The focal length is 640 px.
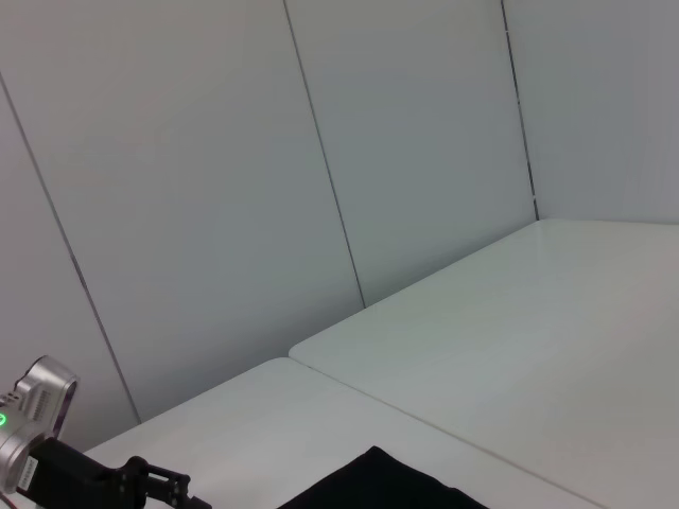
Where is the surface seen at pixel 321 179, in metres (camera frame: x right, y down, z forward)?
(-0.037, -0.119, 1.001)

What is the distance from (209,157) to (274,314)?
262 millimetres

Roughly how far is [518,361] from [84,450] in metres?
0.609

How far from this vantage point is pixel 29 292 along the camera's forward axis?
85.2cm

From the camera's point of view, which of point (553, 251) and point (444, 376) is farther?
point (553, 251)

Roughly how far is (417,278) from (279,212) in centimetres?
28.1

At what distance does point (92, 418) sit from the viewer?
0.915 m

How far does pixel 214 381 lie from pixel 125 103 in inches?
16.64

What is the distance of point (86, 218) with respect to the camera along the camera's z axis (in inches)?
34.08

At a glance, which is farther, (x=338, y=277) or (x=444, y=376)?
(x=338, y=277)

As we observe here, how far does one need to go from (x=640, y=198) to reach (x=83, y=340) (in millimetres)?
860

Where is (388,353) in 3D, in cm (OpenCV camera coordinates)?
(5.7, 12.9, 84.8)

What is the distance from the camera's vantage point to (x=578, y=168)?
3.569ft

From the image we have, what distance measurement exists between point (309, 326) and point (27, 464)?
562 millimetres

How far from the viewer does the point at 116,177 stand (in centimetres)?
87.2

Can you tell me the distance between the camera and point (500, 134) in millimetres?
1129

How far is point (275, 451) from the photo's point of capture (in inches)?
27.52

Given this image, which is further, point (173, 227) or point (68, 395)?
point (173, 227)

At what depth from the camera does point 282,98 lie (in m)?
0.949

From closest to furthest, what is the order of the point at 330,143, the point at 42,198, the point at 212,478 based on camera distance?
the point at 212,478
the point at 42,198
the point at 330,143

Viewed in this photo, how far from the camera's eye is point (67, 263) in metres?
0.865

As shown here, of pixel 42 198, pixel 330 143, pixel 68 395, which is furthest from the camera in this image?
pixel 330 143

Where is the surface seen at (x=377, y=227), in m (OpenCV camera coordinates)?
(0.052, -0.047, 1.058)
